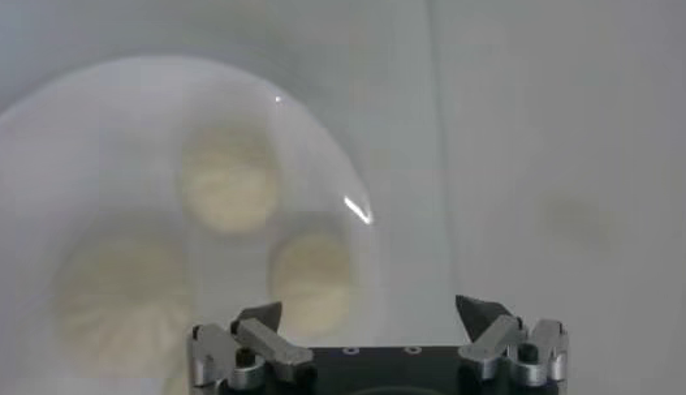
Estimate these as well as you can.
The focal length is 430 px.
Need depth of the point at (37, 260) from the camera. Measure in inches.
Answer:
10 in from the camera.
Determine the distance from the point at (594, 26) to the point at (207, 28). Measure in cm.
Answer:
I'd say 37 cm.
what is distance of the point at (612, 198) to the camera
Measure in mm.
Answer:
Its depth is about 402 mm.
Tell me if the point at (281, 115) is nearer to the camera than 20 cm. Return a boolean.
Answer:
false
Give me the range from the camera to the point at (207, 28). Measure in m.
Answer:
I'd estimate 0.37 m.
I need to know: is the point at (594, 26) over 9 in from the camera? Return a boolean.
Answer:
true
